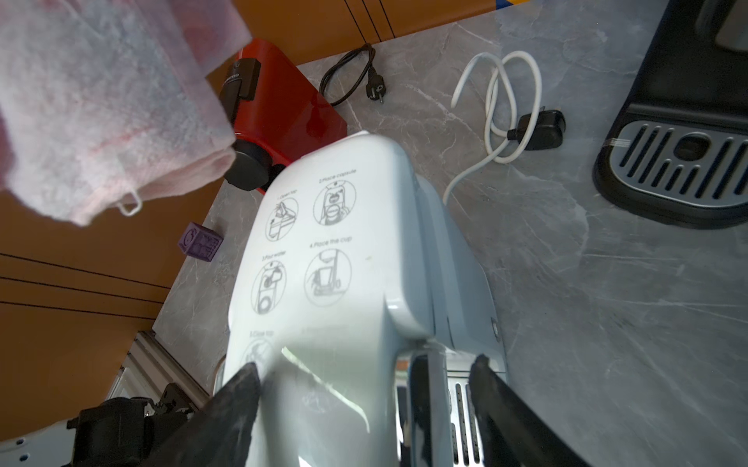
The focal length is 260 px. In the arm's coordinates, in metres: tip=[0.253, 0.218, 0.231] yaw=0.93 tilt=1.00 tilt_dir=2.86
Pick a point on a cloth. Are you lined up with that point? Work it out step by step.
Cloth: pixel (115, 129)
Going straight down, the gripper lands at: (367, 377)
Offset right in the image ≈ -0.059 m
Offset up in the image ≈ 0.072 m
Image right, in the arm's axes = (cos(yaw), sin(yaw)) = (cos(0.93), sin(0.93)) = (0.598, 0.802)
Image up, in the arm's axes = (-sin(yaw), cos(yaw)) = (-0.802, 0.598)
Move = offset right * image right + offset up * image up = -0.059 * (0.598, 0.802) + 0.072 * (-0.802, 0.598) = (-0.093, -0.004) m
New position = tip + move = (0.253, 0.218) + (-0.093, -0.004) = (0.160, 0.214) m
Length of the move = sqrt((-0.093)^2 + (-0.004)^2) = 0.093 m
Lined up (within 0.02 m)? 0.093 >= 0.02, so no
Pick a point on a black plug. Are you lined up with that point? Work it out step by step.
Black plug: pixel (546, 138)
Going straight down, the gripper lands at: (367, 377)
Offset right in the image ≈ 0.122 m
Offset up in the image ≈ 0.227 m
Image right, in the arm's axes = (cos(yaw), sin(yaw)) = (cos(0.93), sin(0.93)) = (0.598, 0.802)
Image up, in the arm's axes = (-sin(yaw), cos(yaw)) = (-0.802, 0.598)
Move = offset right * image right + offset up * image up = 0.122 * (0.598, 0.802) + 0.227 * (-0.802, 0.598) = (-0.109, 0.234) m
New position = tip + move = (0.253, 0.218) + (-0.109, 0.234) = (0.144, 0.452) m
Length of the move = sqrt((-0.109)^2 + 0.234^2) = 0.258 m
Lined up (within 0.02 m)? 0.258 >= 0.02, so no
